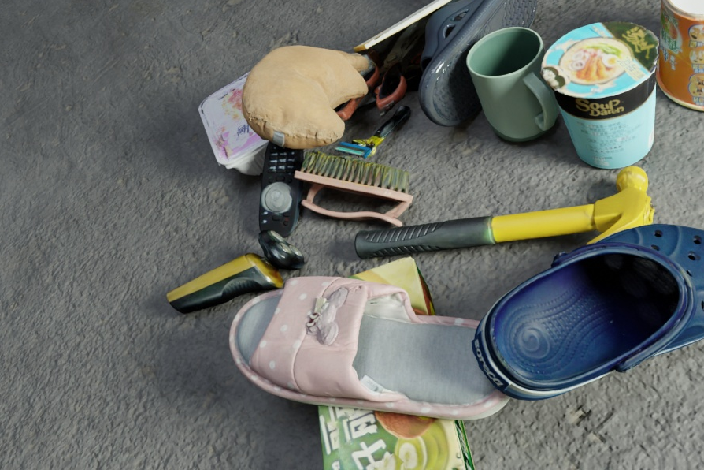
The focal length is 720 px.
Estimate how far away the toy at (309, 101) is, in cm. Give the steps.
Opposite edges: (242, 93), (366, 93)
Actual size ~ 15.6 cm
Size in the image = 366 - 242 = 124 px
Distance = focal length * actual size / size in the image = 720 * 15.6 / 124 = 90.6 cm
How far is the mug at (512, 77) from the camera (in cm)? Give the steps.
Opposite edges: (496, 30), (533, 139)
Actual size ~ 12.6 cm
Size in the image = sqrt((533 - 496)**2 + (139 - 30)**2) = 115 px
Distance = focal length * actual size / size in the image = 720 * 12.6 / 115 = 78.9 cm
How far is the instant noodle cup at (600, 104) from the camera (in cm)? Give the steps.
Opposite edges: (605, 22), (605, 169)
Actual size ~ 14.9 cm
Size in the image = 169 - 22 = 147 px
Distance = focal length * actual size / size in the image = 720 * 14.9 / 147 = 73.0 cm
